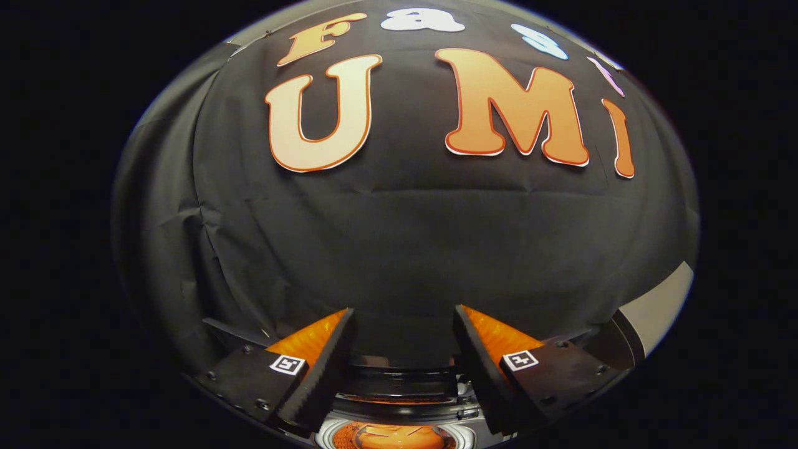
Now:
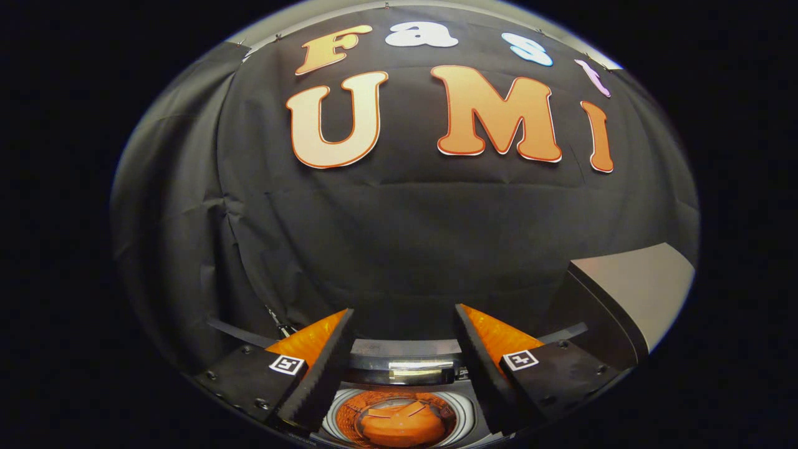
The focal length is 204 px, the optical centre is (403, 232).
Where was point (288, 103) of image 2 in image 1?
[267, 98]
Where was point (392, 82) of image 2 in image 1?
[387, 67]
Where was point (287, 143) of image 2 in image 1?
[265, 144]
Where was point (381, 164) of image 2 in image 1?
[374, 167]
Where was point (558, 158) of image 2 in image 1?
[586, 162]
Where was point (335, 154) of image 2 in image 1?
[317, 154]
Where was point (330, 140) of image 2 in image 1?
[311, 137]
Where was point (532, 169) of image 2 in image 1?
[557, 174]
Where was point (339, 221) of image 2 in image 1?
[325, 234]
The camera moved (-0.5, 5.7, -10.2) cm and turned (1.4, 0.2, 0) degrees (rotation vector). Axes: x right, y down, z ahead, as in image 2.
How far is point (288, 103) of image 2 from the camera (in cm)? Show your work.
In image 1: (267, 98)
Lens distortion: too large to triangulate
Depth by eye: about 44.9 cm
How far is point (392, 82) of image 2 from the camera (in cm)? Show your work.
In image 1: (387, 67)
Lens distortion: too large to triangulate
Depth by eye: about 41.0 cm
